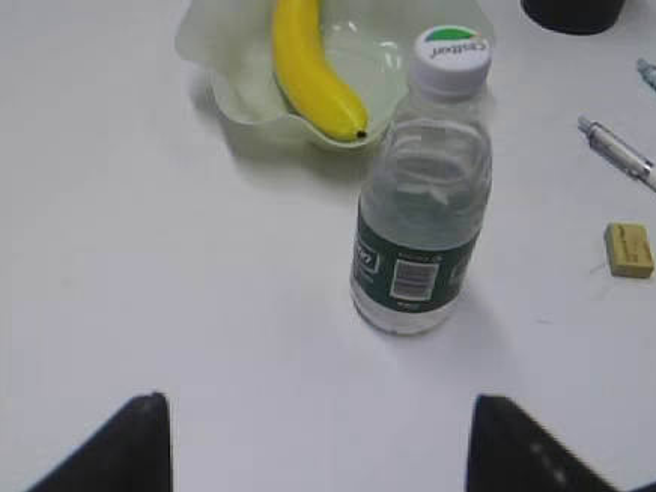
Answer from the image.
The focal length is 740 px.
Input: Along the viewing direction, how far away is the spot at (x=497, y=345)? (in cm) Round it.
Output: Around 41 cm.
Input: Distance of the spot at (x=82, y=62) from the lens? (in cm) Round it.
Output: Maybe 55 cm.
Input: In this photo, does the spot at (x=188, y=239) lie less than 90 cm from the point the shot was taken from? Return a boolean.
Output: true
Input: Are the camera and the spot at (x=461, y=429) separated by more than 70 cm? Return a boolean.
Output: false
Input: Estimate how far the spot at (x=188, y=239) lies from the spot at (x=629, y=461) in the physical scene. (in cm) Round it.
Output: Just about 27 cm.
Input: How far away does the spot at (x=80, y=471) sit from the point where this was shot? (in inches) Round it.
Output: That's 4 in.
